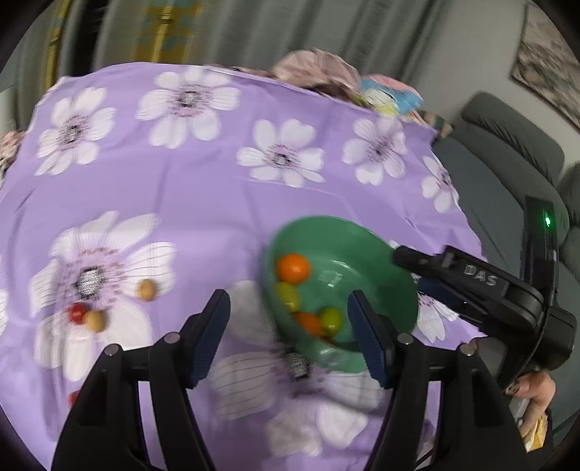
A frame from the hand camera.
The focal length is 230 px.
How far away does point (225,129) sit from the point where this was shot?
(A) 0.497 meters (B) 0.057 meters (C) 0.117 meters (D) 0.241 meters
(A)

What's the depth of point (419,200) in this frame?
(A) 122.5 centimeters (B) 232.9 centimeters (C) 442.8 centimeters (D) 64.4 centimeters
(D)

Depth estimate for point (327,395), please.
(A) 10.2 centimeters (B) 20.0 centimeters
(B)

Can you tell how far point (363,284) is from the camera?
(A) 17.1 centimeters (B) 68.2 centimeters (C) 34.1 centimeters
(C)

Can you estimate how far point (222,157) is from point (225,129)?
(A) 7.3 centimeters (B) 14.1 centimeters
(A)

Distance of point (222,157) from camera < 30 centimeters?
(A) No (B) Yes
(A)

